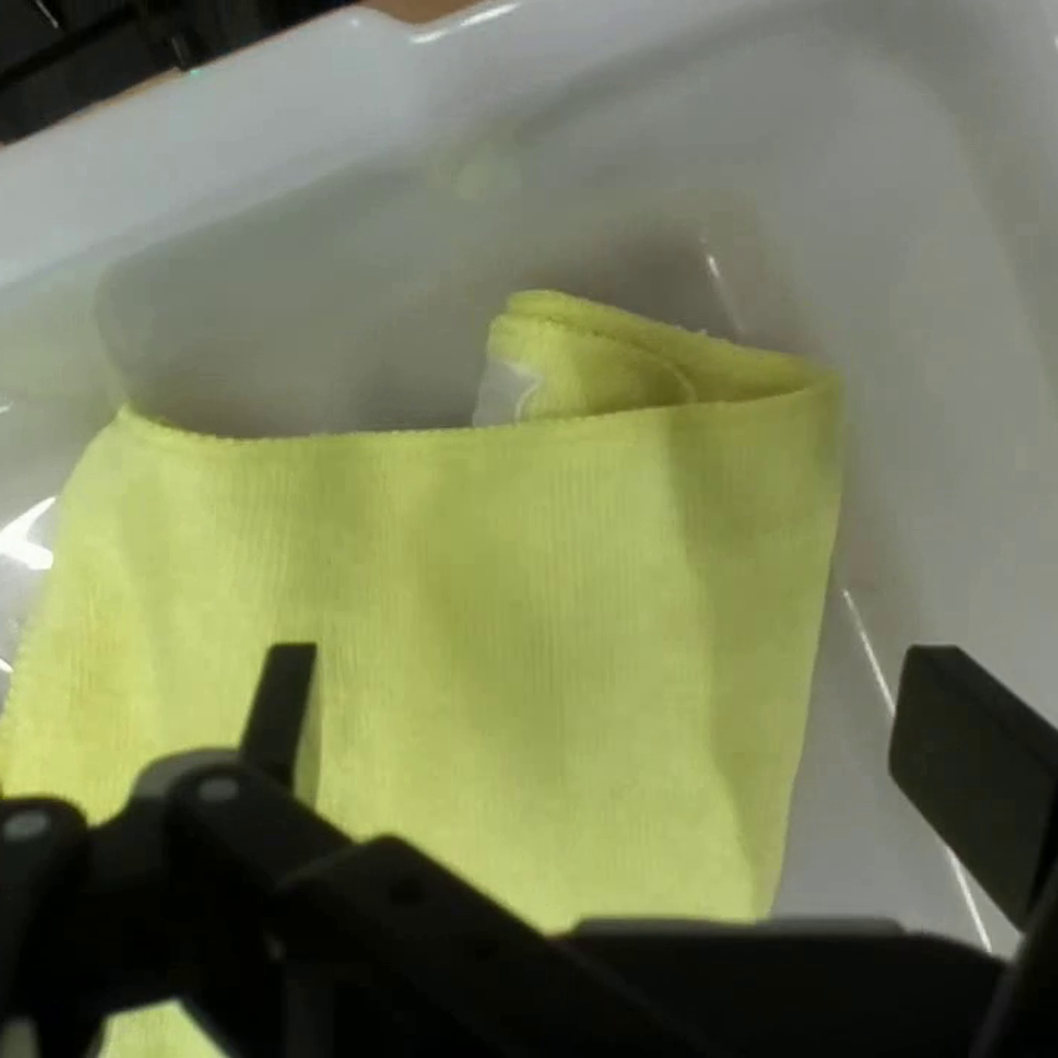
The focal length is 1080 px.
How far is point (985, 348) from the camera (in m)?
0.185
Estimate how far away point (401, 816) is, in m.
0.209
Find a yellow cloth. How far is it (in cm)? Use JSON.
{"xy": [544, 575], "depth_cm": 20.9}
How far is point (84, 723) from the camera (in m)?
0.197
